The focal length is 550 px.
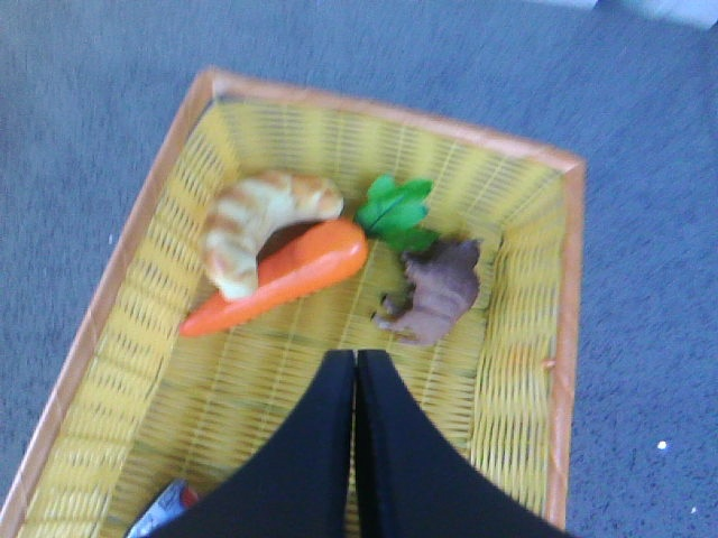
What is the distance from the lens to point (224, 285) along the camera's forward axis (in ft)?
1.16

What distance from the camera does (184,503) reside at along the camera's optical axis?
1.019 feet

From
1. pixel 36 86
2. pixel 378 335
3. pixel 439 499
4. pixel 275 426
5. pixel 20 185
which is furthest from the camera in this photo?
pixel 36 86

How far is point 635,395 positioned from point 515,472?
0.13m

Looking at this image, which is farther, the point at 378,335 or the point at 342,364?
the point at 378,335

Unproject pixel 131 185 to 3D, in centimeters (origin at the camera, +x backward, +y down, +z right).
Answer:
(-43.5, -5.5, -17.5)

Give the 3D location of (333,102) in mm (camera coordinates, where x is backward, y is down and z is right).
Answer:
(-394, -109, -15)

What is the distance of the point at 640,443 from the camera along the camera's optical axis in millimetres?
393

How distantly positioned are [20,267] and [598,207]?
452mm

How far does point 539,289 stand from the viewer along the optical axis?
38.0 centimetres

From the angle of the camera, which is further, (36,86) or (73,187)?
(36,86)

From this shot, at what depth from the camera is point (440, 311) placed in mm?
385

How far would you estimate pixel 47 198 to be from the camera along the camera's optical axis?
426 millimetres

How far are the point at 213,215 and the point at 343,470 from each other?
1.030 ft

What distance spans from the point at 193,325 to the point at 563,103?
1.219 ft

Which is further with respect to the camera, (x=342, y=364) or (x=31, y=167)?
(x=31, y=167)

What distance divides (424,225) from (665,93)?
27.9cm

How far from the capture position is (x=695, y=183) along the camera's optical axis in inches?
18.89

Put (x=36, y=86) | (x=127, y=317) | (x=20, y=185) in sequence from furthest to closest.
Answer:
(x=36, y=86) → (x=20, y=185) → (x=127, y=317)

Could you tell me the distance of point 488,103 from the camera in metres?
0.49

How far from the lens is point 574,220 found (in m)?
0.39

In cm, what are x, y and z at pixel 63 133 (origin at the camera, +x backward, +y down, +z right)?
(-44.8, -9.8, -23.5)

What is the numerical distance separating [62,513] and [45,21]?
1.321ft
